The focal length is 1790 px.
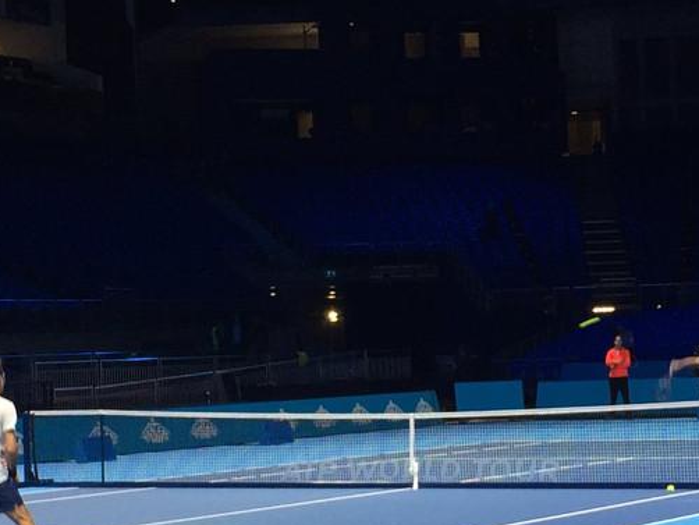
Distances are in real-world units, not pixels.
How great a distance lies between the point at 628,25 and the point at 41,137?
731 inches

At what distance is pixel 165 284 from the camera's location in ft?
146

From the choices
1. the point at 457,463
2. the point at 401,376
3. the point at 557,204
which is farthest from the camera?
the point at 557,204

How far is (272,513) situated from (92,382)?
636 inches

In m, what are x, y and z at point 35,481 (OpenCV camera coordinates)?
(-4.45, 3.10, 25.28)

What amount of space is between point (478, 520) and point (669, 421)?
2004 cm

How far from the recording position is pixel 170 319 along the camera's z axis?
44.1 metres

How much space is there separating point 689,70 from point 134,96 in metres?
16.9

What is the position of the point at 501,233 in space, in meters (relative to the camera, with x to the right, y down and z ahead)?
(4.29, -0.82, 50.26)

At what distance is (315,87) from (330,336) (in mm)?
7823

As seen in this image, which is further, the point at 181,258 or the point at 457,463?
the point at 181,258

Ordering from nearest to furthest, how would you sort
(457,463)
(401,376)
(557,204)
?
1. (457,463)
2. (401,376)
3. (557,204)

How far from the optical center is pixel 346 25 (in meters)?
53.3

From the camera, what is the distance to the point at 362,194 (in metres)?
52.0

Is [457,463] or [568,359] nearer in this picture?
[457,463]

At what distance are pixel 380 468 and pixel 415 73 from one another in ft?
92.5

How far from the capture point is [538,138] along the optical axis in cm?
5386

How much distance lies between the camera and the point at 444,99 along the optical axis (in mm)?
54443

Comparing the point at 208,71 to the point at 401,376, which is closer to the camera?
the point at 401,376

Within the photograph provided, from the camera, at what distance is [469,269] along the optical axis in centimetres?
4731

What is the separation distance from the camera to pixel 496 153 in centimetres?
5379

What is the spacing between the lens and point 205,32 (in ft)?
177

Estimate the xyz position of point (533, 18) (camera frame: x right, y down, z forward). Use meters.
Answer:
(5.63, -7.43, 54.57)
